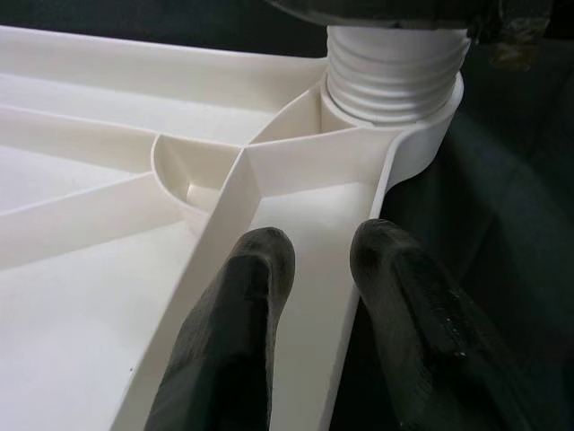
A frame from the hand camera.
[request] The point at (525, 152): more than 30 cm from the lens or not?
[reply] No
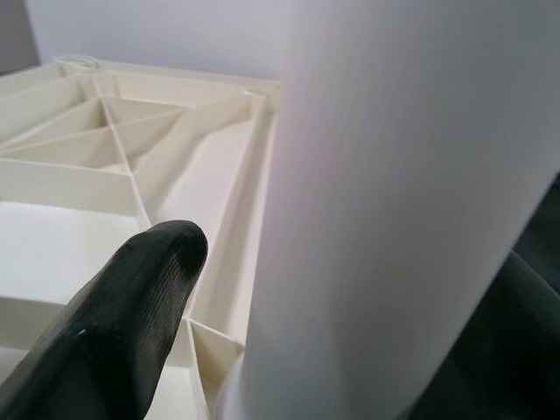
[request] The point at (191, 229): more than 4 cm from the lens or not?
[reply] Yes
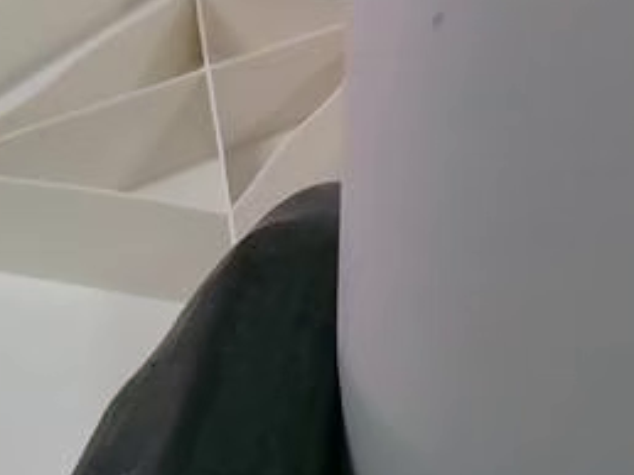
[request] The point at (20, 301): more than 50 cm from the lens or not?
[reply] No
